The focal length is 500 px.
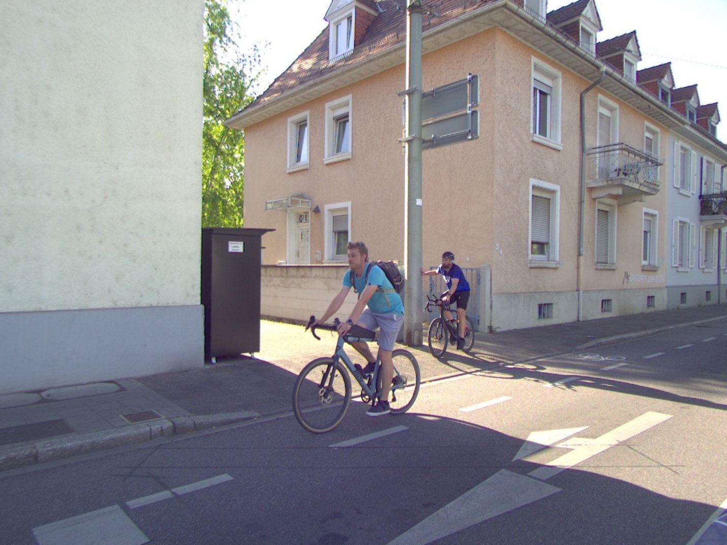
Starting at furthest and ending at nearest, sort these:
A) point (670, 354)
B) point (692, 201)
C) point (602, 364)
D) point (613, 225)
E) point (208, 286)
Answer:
point (692, 201) → point (613, 225) → point (670, 354) → point (602, 364) → point (208, 286)

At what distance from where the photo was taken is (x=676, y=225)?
71.5 feet

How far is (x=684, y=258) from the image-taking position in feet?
75.9

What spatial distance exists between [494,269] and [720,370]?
494 centimetres

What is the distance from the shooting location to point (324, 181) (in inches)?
666

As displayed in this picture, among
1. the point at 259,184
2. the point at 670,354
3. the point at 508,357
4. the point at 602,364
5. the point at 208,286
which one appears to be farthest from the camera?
the point at 259,184

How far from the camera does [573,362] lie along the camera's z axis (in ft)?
29.2

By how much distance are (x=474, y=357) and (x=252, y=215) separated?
13.5 metres

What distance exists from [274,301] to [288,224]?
5942 millimetres

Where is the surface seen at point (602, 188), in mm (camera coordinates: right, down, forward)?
(7331, -2500, 16120)

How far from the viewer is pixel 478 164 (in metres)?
12.7

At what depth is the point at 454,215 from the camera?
13.2 m

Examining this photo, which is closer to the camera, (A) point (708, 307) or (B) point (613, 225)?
(B) point (613, 225)

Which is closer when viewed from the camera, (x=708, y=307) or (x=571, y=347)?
(x=571, y=347)

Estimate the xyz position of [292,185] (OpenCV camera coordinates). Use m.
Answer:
(-2.65, -3.07, 18.31)

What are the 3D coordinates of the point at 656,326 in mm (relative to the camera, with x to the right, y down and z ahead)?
(7922, 1413, 14289)

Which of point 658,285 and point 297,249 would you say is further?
point 658,285

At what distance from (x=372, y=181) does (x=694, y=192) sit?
651 inches

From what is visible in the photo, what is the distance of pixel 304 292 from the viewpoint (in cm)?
1215

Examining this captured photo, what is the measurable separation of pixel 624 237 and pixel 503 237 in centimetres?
769

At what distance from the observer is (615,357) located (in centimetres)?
950

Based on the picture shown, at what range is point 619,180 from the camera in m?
15.5

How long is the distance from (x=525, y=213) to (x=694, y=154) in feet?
49.0
